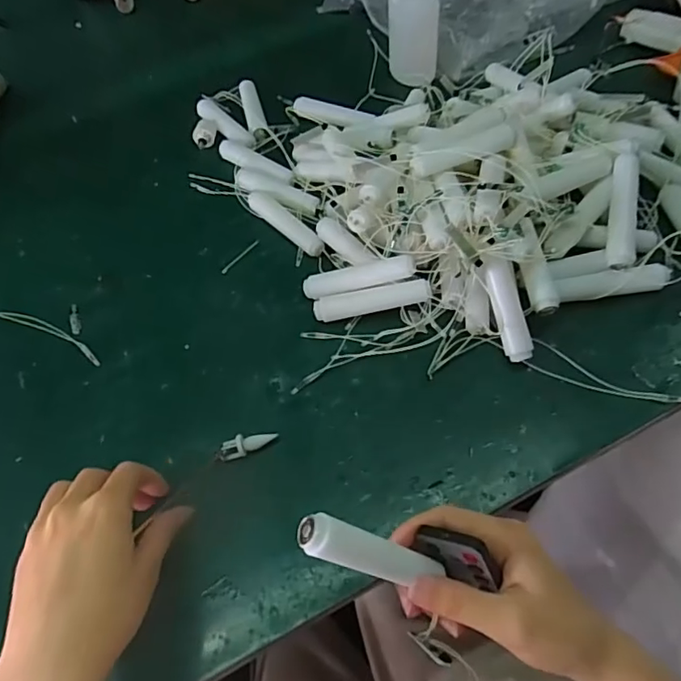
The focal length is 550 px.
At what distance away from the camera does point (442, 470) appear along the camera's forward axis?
359mm

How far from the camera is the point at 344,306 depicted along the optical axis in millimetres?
418

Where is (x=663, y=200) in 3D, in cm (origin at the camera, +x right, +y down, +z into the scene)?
(26.0, -11.3, 44.1)

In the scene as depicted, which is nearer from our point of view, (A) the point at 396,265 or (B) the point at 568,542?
(A) the point at 396,265

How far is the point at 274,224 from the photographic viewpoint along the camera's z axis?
0.483 m

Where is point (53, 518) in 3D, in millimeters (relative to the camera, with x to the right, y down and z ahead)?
(-154, 95, 293)

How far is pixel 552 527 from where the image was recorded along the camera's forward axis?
822 millimetres

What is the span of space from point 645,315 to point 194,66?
1.784 ft

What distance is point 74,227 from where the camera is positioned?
0.516 metres

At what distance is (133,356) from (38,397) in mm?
77

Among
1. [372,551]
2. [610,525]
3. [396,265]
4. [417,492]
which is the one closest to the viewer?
[372,551]

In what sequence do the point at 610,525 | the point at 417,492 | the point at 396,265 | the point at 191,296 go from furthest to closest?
1. the point at 610,525
2. the point at 191,296
3. the point at 396,265
4. the point at 417,492

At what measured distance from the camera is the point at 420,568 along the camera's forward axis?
11.10 inches

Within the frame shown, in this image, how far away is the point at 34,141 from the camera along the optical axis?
59.2cm

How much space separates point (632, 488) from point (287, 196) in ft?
1.755

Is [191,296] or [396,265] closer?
[396,265]

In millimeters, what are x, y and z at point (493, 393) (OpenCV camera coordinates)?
(108, 37, 385)

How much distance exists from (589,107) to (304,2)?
1.316 ft

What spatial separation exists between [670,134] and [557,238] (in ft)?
0.493

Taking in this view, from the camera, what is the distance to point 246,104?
0.569 meters

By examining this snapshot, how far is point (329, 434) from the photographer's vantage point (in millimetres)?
376

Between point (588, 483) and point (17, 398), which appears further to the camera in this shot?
point (588, 483)

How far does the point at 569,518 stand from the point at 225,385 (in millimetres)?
609
